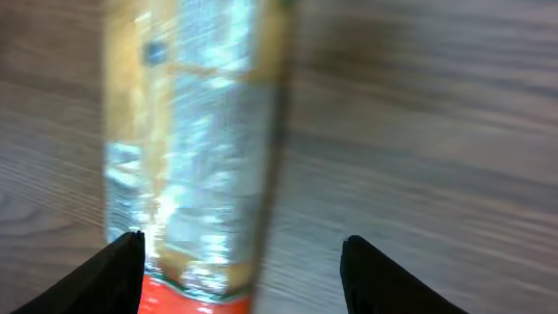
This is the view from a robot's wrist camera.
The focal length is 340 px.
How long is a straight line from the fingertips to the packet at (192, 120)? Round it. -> 0.06 metres.
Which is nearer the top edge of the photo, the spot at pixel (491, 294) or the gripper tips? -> The gripper tips.
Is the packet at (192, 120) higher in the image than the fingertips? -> Yes.
